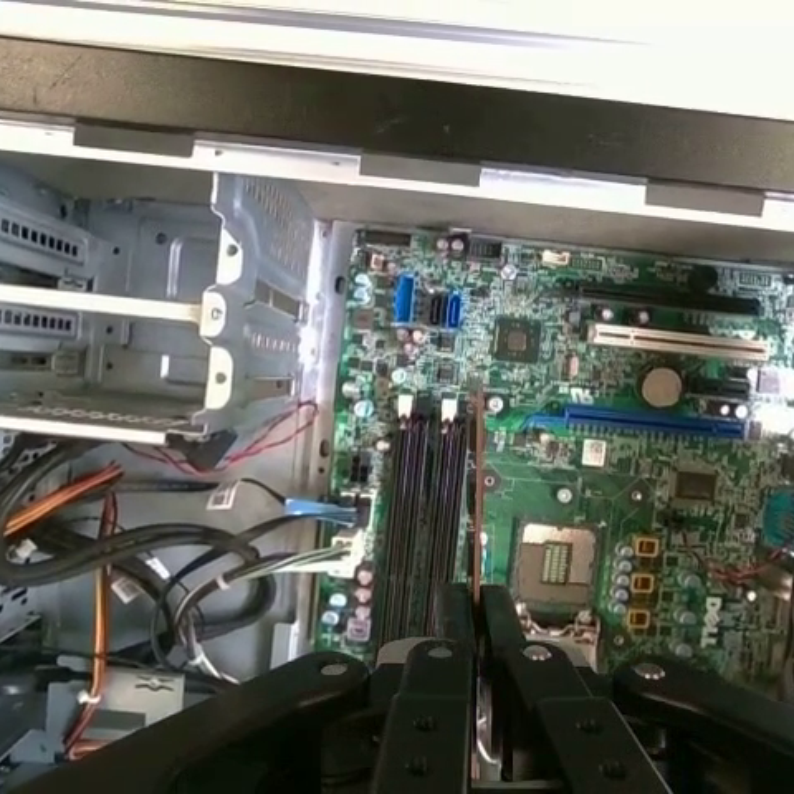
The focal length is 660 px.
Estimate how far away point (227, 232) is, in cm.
18.4
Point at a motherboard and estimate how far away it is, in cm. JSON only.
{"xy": [637, 379], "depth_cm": 33.1}
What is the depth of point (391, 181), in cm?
17.6
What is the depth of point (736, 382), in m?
0.329
